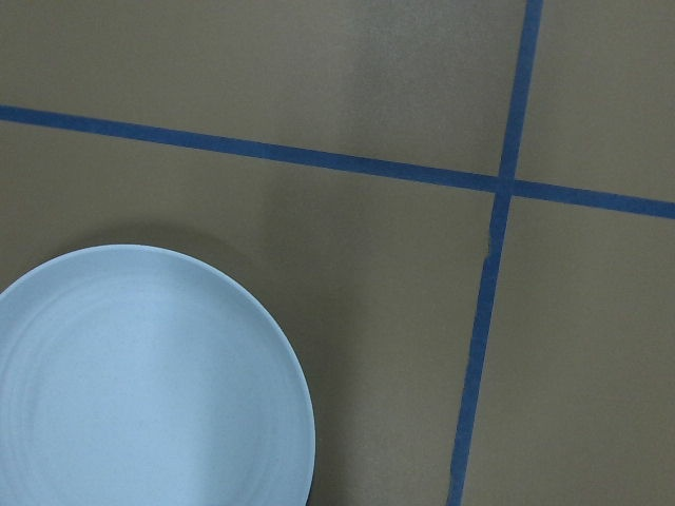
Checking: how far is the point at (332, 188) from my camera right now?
approximately 12.1 inches

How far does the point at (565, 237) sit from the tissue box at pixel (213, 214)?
I'd need a view that shows the tissue box, and this one doesn't.

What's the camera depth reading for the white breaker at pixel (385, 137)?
I can't find the white breaker in this picture.

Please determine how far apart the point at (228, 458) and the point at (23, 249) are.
approximately 7.5 inches

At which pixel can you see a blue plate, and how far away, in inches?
(138, 380), 12.1 inches

